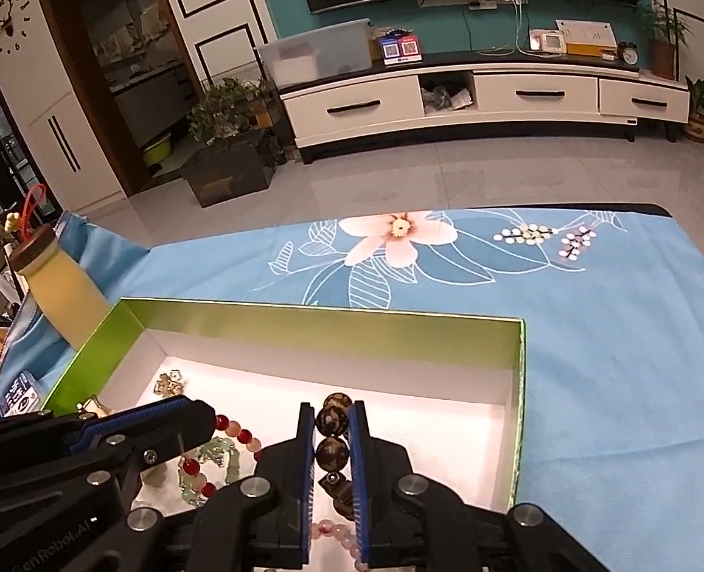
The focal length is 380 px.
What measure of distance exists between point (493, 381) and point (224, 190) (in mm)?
1712

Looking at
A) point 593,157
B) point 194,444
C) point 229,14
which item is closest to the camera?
point 194,444

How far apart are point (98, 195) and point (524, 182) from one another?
2.778 m

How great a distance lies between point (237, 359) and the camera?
0.823ft

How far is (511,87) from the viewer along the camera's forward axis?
1360 mm

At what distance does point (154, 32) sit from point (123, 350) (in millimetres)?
4155

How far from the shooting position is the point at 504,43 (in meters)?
1.467

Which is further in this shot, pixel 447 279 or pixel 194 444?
pixel 447 279

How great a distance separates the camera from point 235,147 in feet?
5.139

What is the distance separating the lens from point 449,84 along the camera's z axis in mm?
1507

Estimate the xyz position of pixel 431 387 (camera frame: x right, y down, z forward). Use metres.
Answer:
(0.045, 0.056, 0.203)

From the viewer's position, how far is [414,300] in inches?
11.16

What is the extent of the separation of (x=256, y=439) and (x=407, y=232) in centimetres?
23.0

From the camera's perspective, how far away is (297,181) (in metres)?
1.645

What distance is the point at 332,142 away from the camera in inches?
66.54

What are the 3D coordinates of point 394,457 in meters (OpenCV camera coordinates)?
(0.012, 0.045, 0.091)

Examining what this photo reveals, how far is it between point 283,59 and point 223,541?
68.50 inches

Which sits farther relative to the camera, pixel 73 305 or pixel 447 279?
pixel 73 305

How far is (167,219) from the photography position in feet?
5.718

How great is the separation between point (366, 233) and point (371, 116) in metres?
1.377

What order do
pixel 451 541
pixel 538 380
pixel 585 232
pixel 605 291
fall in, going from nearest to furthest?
pixel 451 541 < pixel 538 380 < pixel 605 291 < pixel 585 232

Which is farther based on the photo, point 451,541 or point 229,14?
point 229,14

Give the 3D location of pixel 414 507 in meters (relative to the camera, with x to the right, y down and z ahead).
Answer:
(0.014, 0.047, 0.070)
